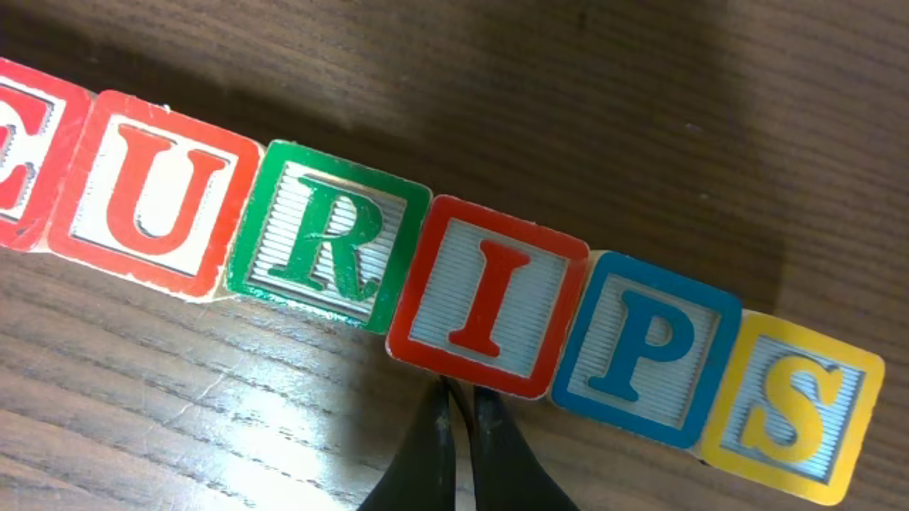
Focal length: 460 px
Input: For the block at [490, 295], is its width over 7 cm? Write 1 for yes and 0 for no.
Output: 0
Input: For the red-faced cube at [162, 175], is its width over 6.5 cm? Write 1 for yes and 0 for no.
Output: 0
